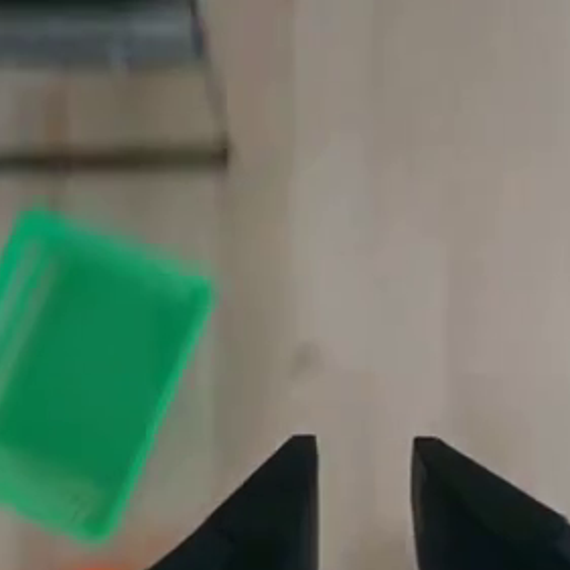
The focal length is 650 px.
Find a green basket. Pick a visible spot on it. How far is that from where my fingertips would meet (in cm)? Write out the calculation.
Where the fingertips would meet: at (369, 456), depth ≈ 10.9 cm
Green basket: at (57, 390), depth ≈ 39.9 cm
Ahead = object depth − fingertip depth = 39.9 − 10.9 = 29.0 cm
Right of the fingertips ≈ -16.3 cm
Down from the fingertips ≈ 0.9 cm
Total distance = √(ahead² + right² + down²) = √(29.0² + (-16.3)² + 0.9²) = 33.3 cm
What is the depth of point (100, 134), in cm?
40.9
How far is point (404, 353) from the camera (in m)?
0.408
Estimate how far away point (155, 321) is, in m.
0.402
